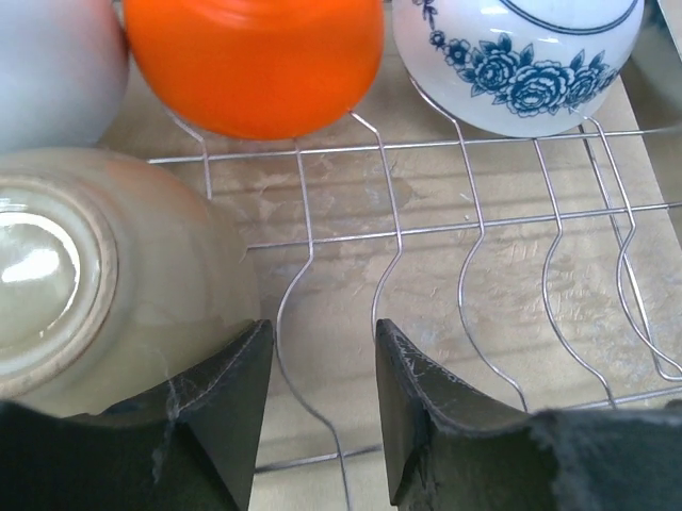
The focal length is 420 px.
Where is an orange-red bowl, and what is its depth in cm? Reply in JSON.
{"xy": [256, 53], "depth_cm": 15.0}
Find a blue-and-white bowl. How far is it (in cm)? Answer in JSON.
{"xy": [512, 53], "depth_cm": 16.4}
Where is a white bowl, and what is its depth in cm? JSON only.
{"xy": [53, 64], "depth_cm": 14.1}
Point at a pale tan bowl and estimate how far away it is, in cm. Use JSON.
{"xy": [64, 287], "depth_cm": 10.3}
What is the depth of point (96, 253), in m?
0.104
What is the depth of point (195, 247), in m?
0.126
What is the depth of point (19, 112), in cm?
14.0
